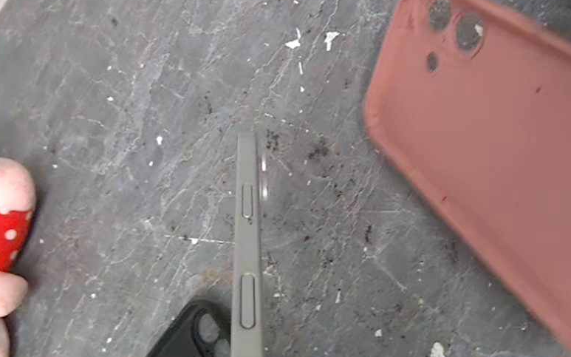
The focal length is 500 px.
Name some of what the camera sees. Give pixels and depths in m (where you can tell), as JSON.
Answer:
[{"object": "empty pink case", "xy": [534, 156], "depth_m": 0.183}, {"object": "phone", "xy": [247, 263]}]

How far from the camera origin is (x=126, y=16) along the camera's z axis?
0.40 m

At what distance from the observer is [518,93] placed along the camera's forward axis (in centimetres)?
18.9

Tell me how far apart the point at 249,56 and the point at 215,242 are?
113 mm

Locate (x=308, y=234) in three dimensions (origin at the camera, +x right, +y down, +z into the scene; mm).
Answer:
(11, 29, 267)

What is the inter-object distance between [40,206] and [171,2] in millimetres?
185

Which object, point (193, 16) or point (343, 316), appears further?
point (193, 16)

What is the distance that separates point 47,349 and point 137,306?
9.3cm

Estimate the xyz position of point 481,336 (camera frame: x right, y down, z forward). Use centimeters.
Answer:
(8.3, 6.4, 21.5)

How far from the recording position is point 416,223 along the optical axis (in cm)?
24.1

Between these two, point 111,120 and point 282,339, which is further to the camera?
point 111,120

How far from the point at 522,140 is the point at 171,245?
210 millimetres

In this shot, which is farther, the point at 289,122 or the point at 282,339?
the point at 289,122

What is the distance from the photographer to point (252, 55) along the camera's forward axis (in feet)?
1.05

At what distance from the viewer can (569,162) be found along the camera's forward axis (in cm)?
17.6

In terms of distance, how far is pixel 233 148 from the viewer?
12.17 inches

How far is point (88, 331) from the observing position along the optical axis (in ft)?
1.08

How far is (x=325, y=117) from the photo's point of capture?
11.11 inches
